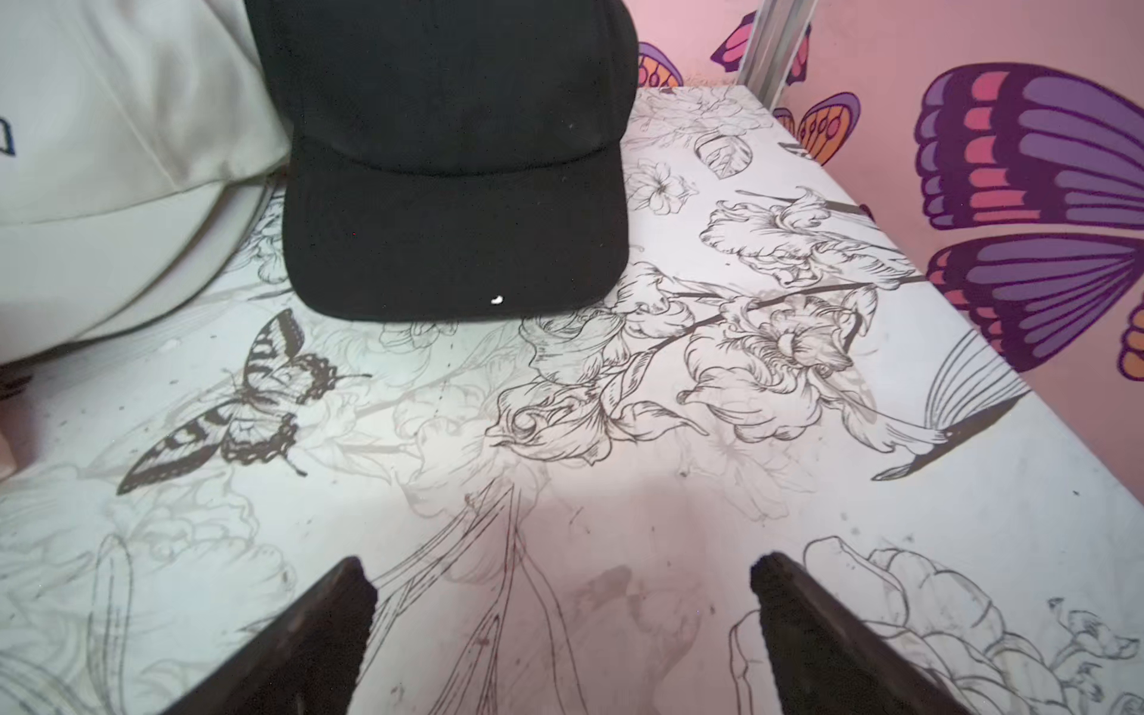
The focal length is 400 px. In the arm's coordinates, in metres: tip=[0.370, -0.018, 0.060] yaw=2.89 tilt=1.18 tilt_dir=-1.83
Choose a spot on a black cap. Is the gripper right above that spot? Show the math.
Black cap: pixel (459, 108)
Where the gripper would land: (560, 620)
Offset right in the image ≈ -0.049 m
Offset up in the image ≈ 0.166 m
Image right, in the arm's axes = (cos(yaw), sin(yaw)) = (cos(2.89), sin(2.89)) = (-0.969, 0.249)
Image up, in the arm's axes = (-sin(yaw), cos(yaw)) = (-0.249, -0.969)
Move = offset right × image right + offset up × image up = -0.049 × (-0.969, 0.249) + 0.166 × (-0.249, -0.969) = (0.006, -0.173) m
New position = tip + move = (0.370, -0.018) + (0.006, -0.173) = (0.376, -0.191) m
Distance to move = √(0.006² + (-0.173)²) = 0.173 m
Lined up (within 0.02 m)? 0.173 ≥ 0.02, so no
